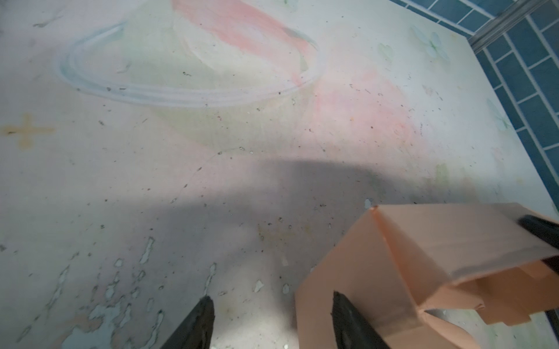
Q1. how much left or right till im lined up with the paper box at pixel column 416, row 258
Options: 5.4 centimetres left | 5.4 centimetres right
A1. 5.4 centimetres right

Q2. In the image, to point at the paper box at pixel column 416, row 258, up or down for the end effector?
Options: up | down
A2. up

